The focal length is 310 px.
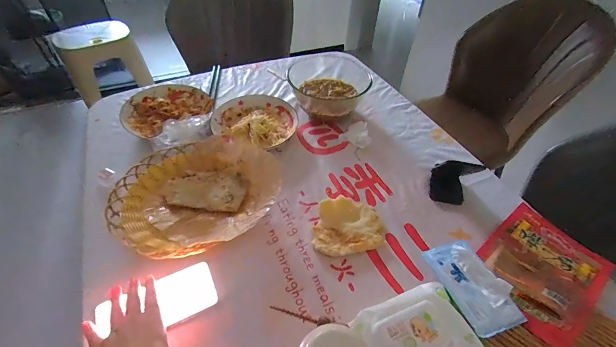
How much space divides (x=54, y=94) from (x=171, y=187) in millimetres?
2283

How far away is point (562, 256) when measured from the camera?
0.551m

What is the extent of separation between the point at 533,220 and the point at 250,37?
3.828 feet

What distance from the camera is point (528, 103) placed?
3.209 feet

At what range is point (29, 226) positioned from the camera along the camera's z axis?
160.1cm

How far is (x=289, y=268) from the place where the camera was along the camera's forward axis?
52.7 cm

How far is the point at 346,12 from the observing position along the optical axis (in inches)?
96.05

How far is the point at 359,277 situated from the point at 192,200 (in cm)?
33.4

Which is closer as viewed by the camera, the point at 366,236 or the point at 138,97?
the point at 366,236

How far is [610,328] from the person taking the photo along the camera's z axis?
1.506ft

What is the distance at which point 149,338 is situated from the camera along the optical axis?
38.2cm

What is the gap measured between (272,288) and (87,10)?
208.2 cm

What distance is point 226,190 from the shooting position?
0.596 metres

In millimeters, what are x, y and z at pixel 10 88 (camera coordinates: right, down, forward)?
(-1887, -538, 2095)

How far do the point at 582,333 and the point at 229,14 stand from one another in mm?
1402

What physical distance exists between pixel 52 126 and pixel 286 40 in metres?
2.060

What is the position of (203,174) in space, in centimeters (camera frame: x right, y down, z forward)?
(-20.2, 0.2, 61.9)

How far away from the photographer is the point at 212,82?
0.889 m

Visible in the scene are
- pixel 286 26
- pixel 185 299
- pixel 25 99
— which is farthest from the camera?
pixel 25 99

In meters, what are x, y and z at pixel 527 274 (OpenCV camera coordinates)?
(0.378, 0.173, 0.515)

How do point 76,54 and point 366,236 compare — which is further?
point 76,54

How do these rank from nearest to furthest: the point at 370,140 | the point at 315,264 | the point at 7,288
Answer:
the point at 315,264 → the point at 370,140 → the point at 7,288

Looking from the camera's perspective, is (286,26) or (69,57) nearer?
(286,26)
